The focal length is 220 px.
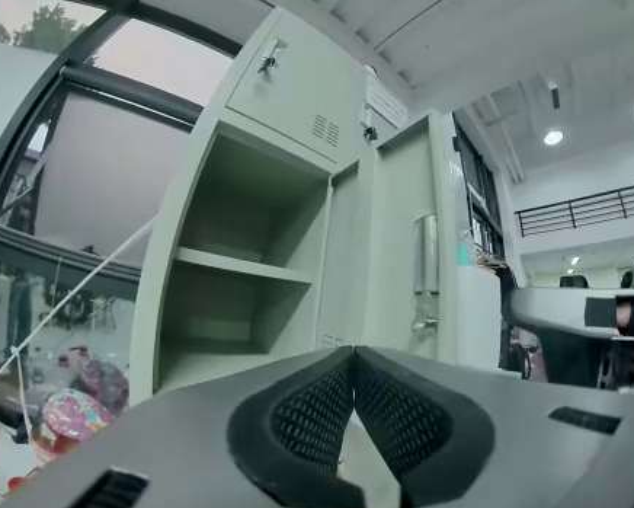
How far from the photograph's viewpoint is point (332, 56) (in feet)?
1.67

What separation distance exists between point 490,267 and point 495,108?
3.59 meters

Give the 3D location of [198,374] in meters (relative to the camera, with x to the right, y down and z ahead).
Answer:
(-0.224, 0.223, 0.368)

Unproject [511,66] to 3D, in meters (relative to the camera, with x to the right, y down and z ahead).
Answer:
(1.271, -1.289, 0.834)

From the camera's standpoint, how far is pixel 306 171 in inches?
18.56

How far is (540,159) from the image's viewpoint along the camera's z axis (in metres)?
3.74

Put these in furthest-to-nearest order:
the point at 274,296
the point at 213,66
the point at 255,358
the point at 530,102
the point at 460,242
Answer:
the point at 530,102 > the point at 213,66 > the point at 460,242 > the point at 274,296 > the point at 255,358

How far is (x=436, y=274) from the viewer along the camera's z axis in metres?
0.21

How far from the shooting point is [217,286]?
69.4cm

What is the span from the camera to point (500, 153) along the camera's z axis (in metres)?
4.08

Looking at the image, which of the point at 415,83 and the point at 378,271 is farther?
the point at 415,83

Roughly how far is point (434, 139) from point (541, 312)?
0.24 meters

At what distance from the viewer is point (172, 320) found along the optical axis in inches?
24.20

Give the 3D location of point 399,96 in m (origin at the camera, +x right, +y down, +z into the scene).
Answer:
(0.625, -1.269, 1.438)

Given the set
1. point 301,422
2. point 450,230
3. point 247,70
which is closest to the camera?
point 301,422

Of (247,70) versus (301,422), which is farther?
(247,70)

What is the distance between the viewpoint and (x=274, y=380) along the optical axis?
8.0 cm

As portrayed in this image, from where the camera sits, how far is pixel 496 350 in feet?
2.94

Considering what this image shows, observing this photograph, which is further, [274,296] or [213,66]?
[213,66]

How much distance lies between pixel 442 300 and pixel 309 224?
382 millimetres

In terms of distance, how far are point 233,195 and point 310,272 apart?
1.256 feet

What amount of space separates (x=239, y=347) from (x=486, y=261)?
2.75 meters

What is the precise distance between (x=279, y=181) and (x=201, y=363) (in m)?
0.46
